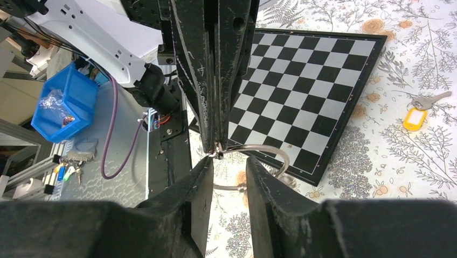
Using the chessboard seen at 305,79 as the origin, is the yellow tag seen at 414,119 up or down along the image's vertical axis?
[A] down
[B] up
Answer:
A
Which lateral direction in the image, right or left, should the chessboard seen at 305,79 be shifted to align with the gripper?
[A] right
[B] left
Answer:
B
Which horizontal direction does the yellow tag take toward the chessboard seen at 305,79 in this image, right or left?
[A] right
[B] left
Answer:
B
